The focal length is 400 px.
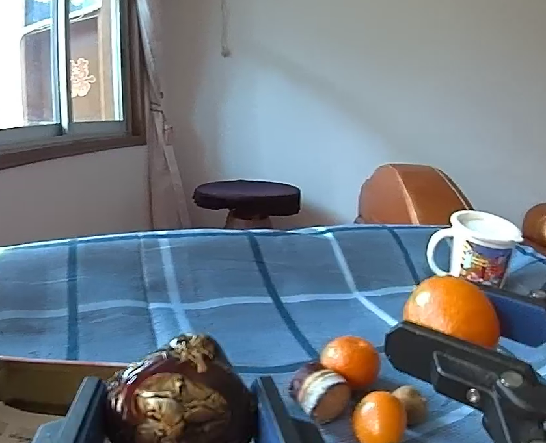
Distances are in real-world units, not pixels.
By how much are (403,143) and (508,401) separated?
99.76 inches

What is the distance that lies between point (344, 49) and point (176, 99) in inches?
45.33

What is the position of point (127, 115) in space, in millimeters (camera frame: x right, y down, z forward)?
(-820, -649, 2175)

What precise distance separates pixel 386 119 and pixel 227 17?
1.191m

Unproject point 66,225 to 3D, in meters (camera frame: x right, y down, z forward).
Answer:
(-0.903, -0.004, 1.585)

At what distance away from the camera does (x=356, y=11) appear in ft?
7.455

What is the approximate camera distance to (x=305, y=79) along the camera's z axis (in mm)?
2427

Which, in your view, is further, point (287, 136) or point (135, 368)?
point (287, 136)

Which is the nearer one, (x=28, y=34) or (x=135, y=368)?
(x=135, y=368)

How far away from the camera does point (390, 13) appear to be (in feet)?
7.361

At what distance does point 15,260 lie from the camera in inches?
14.18

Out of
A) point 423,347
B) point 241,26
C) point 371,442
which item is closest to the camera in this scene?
point 423,347

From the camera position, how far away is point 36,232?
54.64 inches

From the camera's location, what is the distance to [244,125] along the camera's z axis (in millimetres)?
2542

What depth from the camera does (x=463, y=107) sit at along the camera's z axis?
232.0 cm

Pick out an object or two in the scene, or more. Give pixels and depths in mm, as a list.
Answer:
- cut brown fruit [323, 392]: 237 mm
- dark brown mangosteen [180, 421]: 86 mm
- stool [246, 200]: 2090 mm
- kiwi-like fruit [411, 405]: 241 mm
- rectangular metal tray [8, 372]: 204 mm
- printed white mug [479, 252]: 435 mm

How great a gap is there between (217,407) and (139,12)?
2.456m

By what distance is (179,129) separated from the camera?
2.588 m
